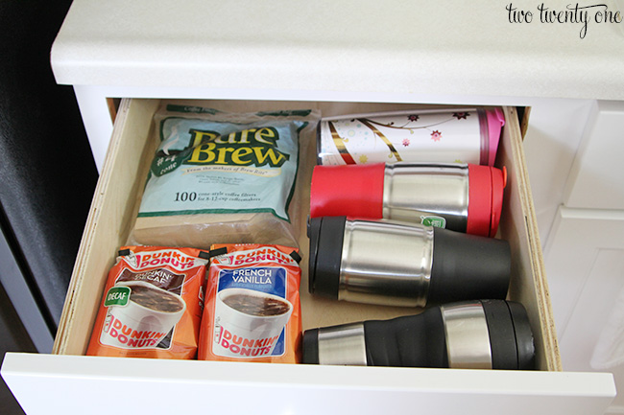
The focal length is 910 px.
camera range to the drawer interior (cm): 86.3
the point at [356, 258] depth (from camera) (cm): 81.6
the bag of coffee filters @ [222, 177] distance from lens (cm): 92.4
